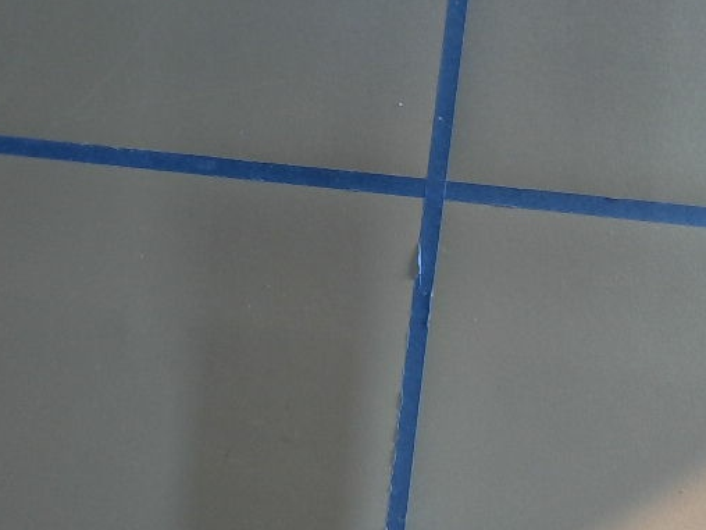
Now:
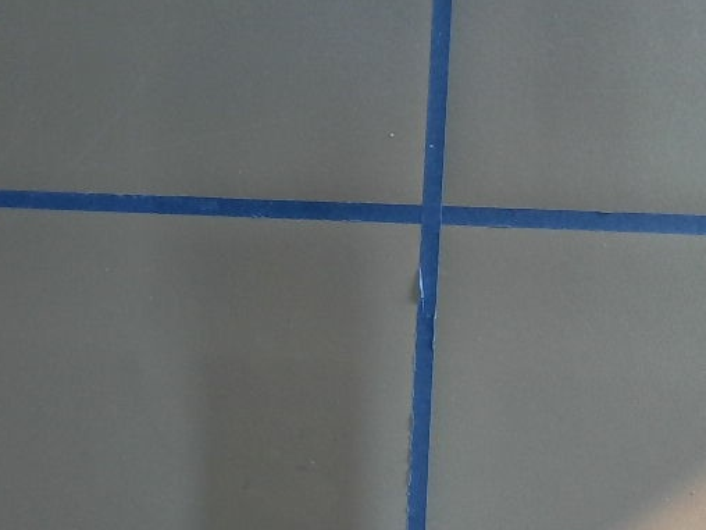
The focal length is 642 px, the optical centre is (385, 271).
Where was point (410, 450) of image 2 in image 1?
[397, 428]
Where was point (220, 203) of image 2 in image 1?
[218, 163]
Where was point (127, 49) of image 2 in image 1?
out of view
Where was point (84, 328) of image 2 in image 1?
[71, 283]
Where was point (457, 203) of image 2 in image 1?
[462, 179]
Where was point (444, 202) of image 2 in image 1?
[448, 177]
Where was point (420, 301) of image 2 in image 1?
[417, 277]
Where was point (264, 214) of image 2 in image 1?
[263, 178]
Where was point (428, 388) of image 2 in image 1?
[420, 367]
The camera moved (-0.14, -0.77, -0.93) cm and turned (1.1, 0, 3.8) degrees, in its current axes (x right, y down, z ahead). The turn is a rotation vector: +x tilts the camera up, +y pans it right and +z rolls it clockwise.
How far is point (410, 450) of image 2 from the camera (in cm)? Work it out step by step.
Match in image 1: (397, 428)
Lens distortion: small
Without the rotation = (397, 428) rotated by (-1.1, 0, -3.8) degrees = (408, 440)
Disparity in y = 440 - 450 = -10 px
Pixels from centre = 440 - 271 = 169 px
Depth = (focal length · move down - pixels from centre · move ahead) / disparity = (642 · (-0.77) - 169 · (-0.93)) / (-10) = (-494.34 - (-157.17)) / (-10) = -337.17 / (-10) = 33.7 cm
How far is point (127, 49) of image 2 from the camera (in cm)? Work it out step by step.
Match in image 1: out of view, so can't triangulate
Estimated depth ≈ 35.0 cm
